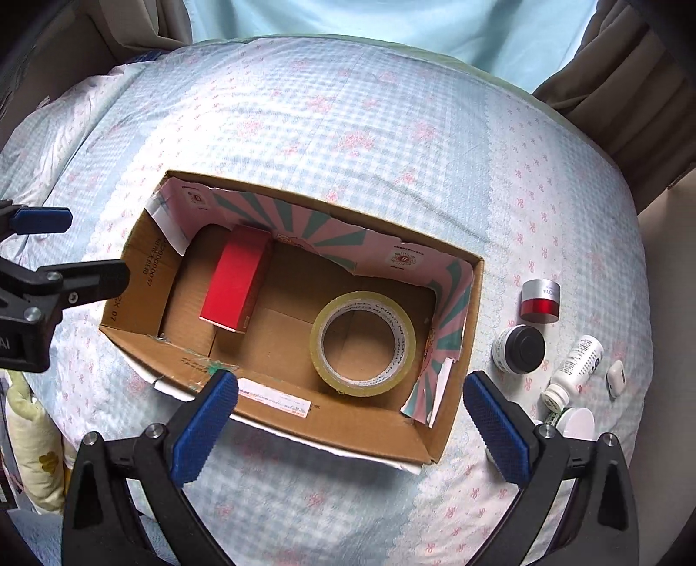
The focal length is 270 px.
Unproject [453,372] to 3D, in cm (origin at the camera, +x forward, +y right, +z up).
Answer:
(18.3, 7.8, -5.6)

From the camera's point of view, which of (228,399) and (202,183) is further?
(202,183)

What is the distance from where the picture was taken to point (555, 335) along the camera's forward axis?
278 mm

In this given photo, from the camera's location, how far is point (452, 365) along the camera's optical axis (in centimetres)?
18.6

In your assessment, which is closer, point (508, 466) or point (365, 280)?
point (508, 466)

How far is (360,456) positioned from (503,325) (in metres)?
0.23

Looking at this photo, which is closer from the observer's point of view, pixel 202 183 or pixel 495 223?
pixel 202 183

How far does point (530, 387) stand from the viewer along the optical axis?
0.27 m

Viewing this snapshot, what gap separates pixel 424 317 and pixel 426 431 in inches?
4.96

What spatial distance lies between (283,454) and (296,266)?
0.668ft

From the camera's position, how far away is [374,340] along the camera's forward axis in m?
0.27

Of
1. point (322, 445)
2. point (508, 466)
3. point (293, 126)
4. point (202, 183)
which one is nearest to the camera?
point (508, 466)

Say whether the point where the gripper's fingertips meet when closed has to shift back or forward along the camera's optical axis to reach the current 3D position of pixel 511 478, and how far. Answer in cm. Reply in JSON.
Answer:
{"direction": "back", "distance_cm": 7.0}

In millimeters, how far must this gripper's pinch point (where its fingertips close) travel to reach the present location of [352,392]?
105

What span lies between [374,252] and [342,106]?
0.935ft

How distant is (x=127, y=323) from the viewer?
0.655ft

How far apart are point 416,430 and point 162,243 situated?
31.0 centimetres

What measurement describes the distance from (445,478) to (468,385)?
222mm

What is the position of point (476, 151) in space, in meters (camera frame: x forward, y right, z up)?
(0.330, 0.198, 0.225)

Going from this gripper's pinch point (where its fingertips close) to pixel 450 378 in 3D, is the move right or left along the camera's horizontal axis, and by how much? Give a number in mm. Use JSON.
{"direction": "right", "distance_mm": 76}

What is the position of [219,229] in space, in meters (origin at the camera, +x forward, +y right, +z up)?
(0.286, -0.154, 0.082)

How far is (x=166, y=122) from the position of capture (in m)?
0.34

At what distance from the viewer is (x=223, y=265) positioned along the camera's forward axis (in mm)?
240

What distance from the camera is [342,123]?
331mm

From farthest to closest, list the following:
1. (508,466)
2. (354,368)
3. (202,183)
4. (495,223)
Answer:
(495,223) > (354,368) > (202,183) > (508,466)

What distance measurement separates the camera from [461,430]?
254 mm

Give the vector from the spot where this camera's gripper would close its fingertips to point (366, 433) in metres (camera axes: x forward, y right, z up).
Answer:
(0.056, 0.013, -0.067)
